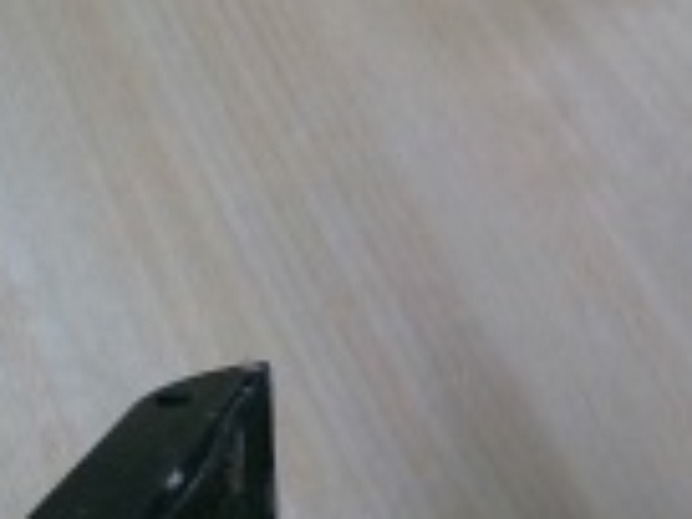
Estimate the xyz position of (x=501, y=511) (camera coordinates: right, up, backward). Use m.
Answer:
(0.022, -0.035, -0.149)

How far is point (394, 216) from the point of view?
16.6 centimetres

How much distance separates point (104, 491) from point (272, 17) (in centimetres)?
11.5

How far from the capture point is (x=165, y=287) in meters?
0.168

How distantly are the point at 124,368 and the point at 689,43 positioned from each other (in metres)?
0.098

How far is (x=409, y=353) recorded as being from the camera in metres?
0.159

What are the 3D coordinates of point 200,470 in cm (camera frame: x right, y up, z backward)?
(-1.0, -1.5, -8.2)

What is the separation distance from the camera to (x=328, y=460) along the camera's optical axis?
0.509ft

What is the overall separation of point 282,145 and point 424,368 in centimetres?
4.1

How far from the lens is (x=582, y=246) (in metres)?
0.160

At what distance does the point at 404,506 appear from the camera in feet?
0.498

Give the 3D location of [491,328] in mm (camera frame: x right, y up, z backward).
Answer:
(21, -10, -158)

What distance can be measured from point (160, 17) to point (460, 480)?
3.43 inches

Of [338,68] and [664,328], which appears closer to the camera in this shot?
[664,328]

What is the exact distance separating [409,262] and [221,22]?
0.164 feet

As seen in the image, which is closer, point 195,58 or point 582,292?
point 582,292

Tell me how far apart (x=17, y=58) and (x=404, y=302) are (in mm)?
73

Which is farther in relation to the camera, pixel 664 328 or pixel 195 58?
pixel 195 58

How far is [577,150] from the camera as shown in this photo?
165mm

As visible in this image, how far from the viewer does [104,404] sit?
16.3cm

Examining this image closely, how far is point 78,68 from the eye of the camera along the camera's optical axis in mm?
182
